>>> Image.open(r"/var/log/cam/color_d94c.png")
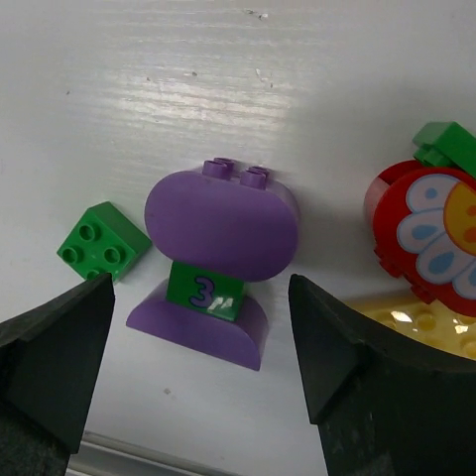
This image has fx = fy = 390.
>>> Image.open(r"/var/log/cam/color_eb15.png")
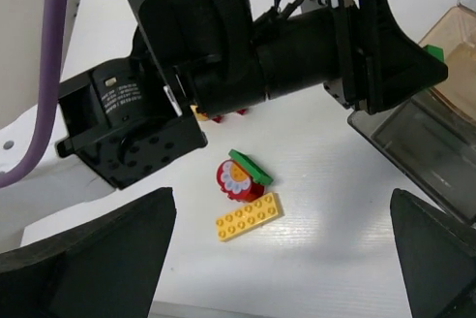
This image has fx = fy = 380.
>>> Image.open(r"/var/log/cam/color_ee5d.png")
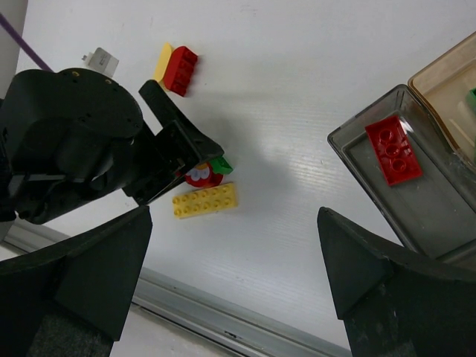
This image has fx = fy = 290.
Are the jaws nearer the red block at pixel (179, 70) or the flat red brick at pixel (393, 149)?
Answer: the flat red brick
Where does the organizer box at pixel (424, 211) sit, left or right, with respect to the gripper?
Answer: right
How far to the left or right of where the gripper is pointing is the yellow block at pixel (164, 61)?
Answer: 4.3 inches left
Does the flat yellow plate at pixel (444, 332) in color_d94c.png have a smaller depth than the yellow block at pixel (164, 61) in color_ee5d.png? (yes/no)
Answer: yes
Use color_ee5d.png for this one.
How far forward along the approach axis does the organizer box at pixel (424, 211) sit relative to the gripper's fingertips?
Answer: 3.1 inches
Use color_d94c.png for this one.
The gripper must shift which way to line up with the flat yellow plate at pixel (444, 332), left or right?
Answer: right
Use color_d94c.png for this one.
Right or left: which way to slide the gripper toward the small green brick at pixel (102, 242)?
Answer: left
